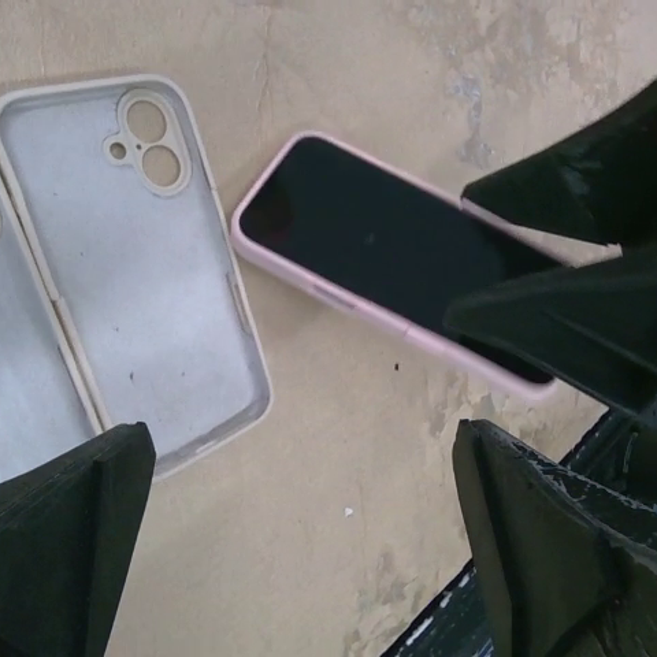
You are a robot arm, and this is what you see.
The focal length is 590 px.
the pink phone case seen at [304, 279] fingertip range (cm)	10.6
